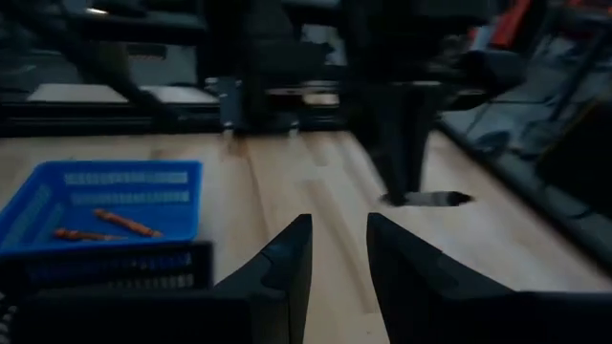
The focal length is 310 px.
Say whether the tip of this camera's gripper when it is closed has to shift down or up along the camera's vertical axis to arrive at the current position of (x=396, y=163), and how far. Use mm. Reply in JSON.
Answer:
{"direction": "up", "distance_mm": 25}

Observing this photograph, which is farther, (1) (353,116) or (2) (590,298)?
(1) (353,116)

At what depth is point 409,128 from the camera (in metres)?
0.210

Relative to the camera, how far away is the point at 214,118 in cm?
48.8

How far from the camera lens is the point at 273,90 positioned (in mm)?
196

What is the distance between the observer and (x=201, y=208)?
36.2 centimetres

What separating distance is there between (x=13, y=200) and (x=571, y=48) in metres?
4.396

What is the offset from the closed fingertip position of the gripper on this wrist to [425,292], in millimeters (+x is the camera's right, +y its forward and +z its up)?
(13, -47, -6)

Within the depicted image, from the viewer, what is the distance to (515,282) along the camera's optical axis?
34.2 cm

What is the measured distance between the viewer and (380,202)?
417 mm

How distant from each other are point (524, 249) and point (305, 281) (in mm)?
410

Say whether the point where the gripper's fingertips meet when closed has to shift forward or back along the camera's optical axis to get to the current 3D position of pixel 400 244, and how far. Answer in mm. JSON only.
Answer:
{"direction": "back", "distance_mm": 29}

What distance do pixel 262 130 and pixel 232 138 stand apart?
4.9 cm

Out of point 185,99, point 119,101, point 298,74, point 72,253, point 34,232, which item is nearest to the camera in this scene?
point 298,74

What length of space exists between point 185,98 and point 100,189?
0.281m

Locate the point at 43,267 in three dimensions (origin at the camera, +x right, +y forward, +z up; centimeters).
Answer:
(-19.8, 23.0, -7.0)

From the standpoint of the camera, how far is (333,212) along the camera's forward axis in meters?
0.390

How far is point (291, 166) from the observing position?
1.491 feet

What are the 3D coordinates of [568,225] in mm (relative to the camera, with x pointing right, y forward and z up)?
(348, 412, -70)

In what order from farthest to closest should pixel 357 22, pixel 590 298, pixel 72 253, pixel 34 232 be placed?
1. pixel 34 232
2. pixel 72 253
3. pixel 357 22
4. pixel 590 298

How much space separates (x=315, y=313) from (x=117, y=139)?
37.0cm

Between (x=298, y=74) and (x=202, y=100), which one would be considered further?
(x=202, y=100)

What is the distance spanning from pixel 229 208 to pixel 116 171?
4.89 inches

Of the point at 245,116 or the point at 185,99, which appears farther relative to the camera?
the point at 185,99

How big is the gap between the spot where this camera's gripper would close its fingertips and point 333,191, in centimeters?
31.5

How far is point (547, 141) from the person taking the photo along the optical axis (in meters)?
2.583

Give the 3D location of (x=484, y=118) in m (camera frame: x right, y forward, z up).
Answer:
(1.620, 2.856, 0.500)
